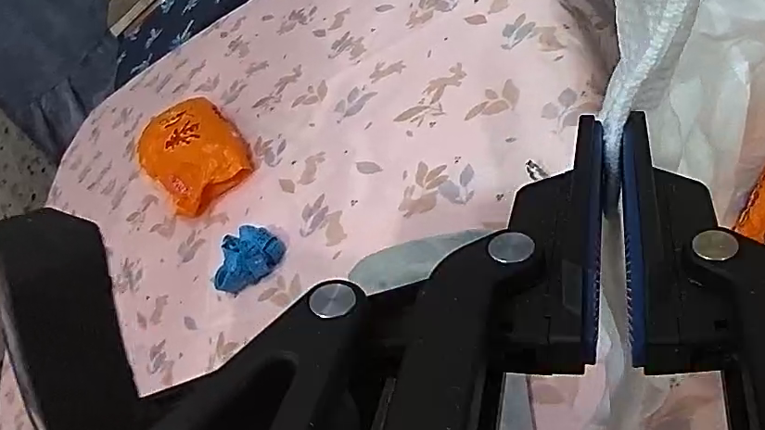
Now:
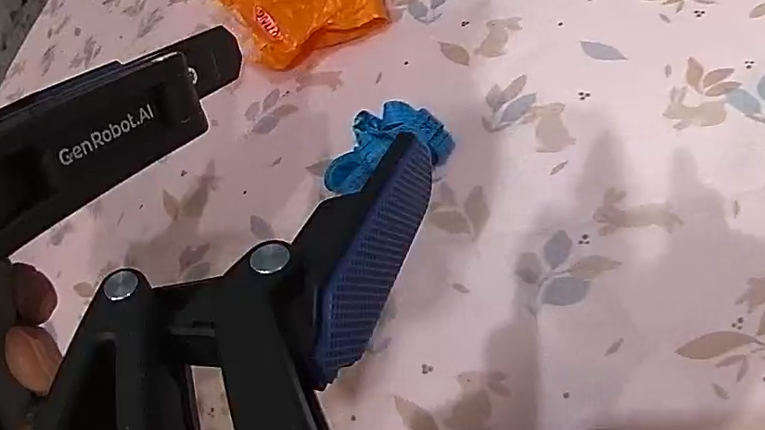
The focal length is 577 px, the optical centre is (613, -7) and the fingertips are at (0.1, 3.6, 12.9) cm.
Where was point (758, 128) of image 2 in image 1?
[455, 209]
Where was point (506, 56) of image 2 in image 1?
[314, 182]
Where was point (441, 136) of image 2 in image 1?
[273, 244]
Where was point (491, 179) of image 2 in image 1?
[303, 268]
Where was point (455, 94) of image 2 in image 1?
[286, 214]
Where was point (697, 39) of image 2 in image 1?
[428, 145]
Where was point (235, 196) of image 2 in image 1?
[176, 306]
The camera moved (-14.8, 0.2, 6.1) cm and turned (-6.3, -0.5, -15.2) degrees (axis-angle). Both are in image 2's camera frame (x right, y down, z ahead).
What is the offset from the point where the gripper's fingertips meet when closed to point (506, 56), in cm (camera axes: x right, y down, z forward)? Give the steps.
In image 1: (314, 182)
Lens distortion: too large to triangulate
Estimated depth ≈ 24.5 cm
Right of the camera = (x − centre x) × depth ÷ focal length = (506 − 613) × 24.5 ÷ 577 = -4.5 cm
Down from the camera = (y − centre y) × depth ÷ focal length = (56 − (-7)) × 24.5 ÷ 577 = 2.7 cm
From the fingertips = (right, down, depth) − fingertips = (-4.5, 2.7, 24.5) − (0.1, 3.6, 12.9) = (-4.6, -0.9, 11.6) cm
Between the fingers? no
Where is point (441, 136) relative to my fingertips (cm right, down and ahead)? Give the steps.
In image 1: (273, 244)
Lens distortion: too large to triangulate
Estimated depth ≈ 21.0 cm
Right of the camera ≈ -6.6 cm
Down from the camera ≈ 5.5 cm
From the fingertips = (right, down, depth) − fingertips = (-6.6, 5.5, 21.0) − (0.1, 3.6, 12.9) = (-6.7, 1.9, 8.1) cm
Between the fingers? no
